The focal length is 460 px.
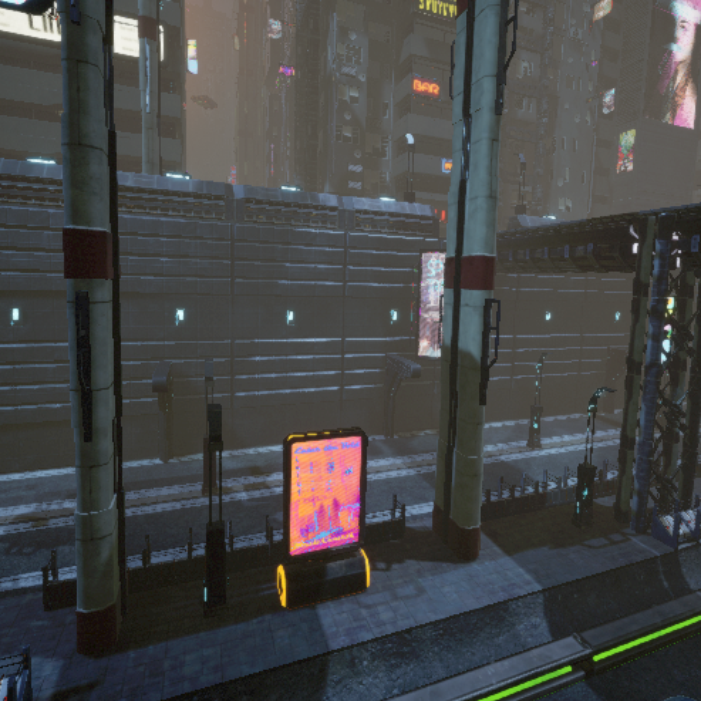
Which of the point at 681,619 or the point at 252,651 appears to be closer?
the point at 252,651

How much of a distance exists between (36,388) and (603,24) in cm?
5976

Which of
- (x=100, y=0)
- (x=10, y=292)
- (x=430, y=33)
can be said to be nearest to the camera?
(x=100, y=0)

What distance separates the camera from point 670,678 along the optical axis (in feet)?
39.5

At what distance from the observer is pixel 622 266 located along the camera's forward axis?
17.7m

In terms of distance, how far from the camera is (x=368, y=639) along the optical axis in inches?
486

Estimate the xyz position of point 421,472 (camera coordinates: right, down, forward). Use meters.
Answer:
(3.59, 5.95, 22.48)

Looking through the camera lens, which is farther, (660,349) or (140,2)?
(140,2)

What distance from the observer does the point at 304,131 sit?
40.1m

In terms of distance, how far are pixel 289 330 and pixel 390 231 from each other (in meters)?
8.30

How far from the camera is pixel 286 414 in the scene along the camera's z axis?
26.1 meters

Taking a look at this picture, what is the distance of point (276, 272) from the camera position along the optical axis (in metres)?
24.4

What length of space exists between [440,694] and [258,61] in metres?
86.7

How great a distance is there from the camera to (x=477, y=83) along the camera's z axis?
13.4 meters

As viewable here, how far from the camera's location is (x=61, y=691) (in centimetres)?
1118

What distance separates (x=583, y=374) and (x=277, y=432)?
72.7 feet

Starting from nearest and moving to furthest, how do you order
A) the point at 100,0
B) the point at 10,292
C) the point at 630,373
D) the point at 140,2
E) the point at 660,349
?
1. the point at 100,0
2. the point at 660,349
3. the point at 630,373
4. the point at 10,292
5. the point at 140,2

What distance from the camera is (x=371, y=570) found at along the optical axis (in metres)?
15.1

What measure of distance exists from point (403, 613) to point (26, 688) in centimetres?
866

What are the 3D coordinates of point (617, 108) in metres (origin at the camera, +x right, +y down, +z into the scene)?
(29.56, -26.72, 46.29)

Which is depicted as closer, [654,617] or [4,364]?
[654,617]

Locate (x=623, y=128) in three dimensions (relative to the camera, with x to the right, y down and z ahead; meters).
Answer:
(29.87, -24.26, 45.87)

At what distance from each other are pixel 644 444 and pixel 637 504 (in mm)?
2392
